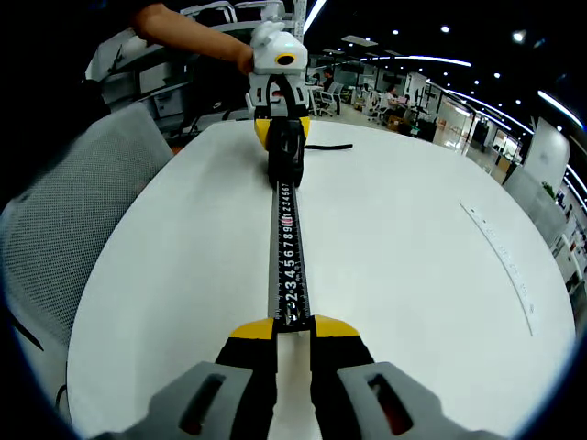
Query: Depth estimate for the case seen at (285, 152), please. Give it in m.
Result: 0.223 meters
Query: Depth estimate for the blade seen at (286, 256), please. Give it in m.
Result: 0.162 meters
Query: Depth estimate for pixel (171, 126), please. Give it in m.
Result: 0.905 meters
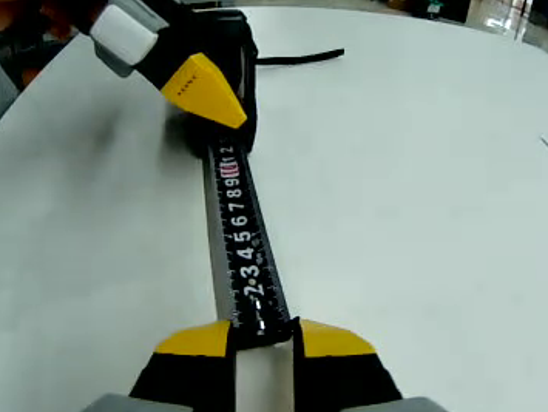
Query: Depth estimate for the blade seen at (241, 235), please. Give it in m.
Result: 0.151 meters
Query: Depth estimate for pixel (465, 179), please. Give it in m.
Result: 0.212 meters
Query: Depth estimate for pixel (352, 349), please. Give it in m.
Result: 0.088 meters
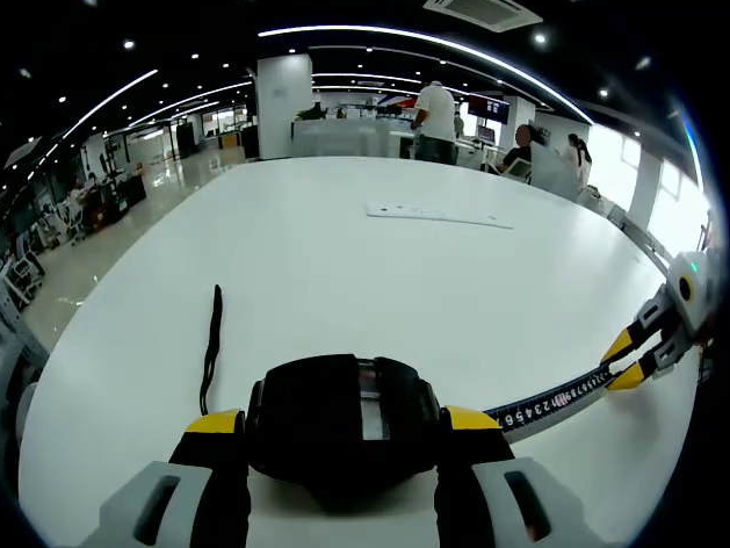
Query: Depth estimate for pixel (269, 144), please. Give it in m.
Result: 4.403 meters
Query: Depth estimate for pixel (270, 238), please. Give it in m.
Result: 0.316 meters
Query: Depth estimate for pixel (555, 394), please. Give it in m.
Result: 0.144 meters
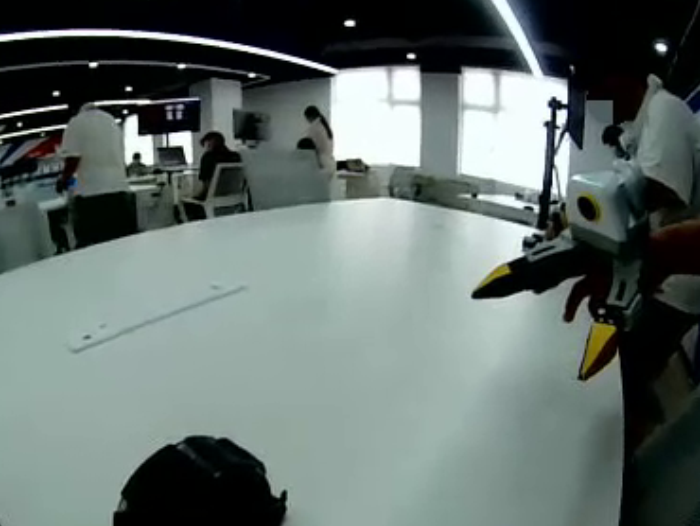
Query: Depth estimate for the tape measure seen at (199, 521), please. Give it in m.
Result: 0.136 meters
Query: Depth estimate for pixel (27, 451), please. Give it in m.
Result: 0.227 meters
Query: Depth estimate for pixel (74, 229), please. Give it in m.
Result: 2.569 meters
